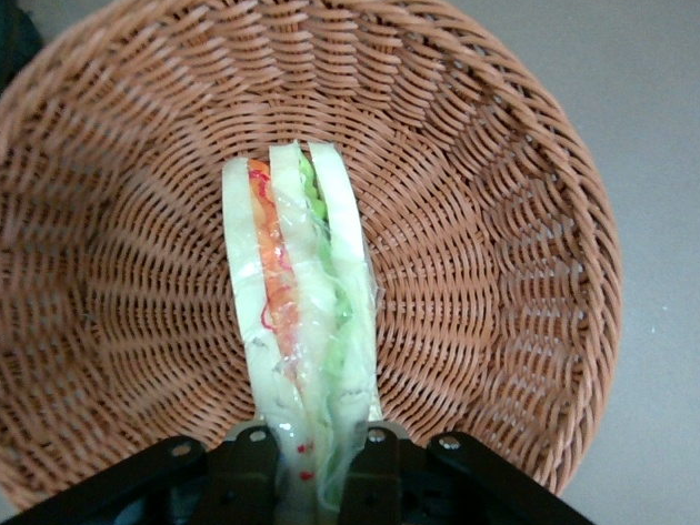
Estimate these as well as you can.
Looking at this photo, what's the depth of point (x=496, y=487) (inches)? Leave out the unit.
Answer:
3.8
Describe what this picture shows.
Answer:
A black gripper is at the bottom edge, with a sandwich in clear wrapping between its fingers, above a round brown woven basket on a grey surface.
For the sandwich at (x=297, y=335) and point (x=410, y=211), whose distance to the camera is larger?
Answer:
point (x=410, y=211)
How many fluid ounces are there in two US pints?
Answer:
There are 32 US fluid ounces in two US pints.
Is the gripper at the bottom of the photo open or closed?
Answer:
The gripper is partly open, with the wrapped food between its fingers.
Please determine whether point (x=370, y=444) is closer to the camera than point (x=670, y=130). Write 1 for yes and 0 for no.
Answer:
1
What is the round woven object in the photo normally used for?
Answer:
Holding or carrying things
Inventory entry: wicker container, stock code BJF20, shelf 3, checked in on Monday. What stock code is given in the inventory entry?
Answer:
The stock code is BJF20.
